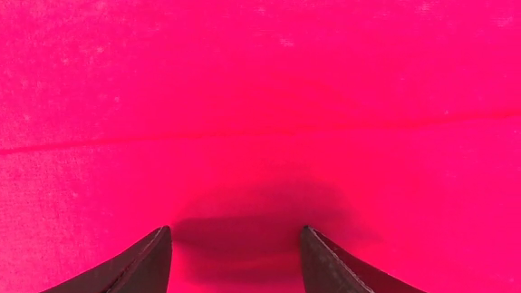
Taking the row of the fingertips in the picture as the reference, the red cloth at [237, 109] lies above it.
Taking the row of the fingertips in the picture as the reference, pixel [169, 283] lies below it.
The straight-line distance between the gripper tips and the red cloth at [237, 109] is 5.2cm.
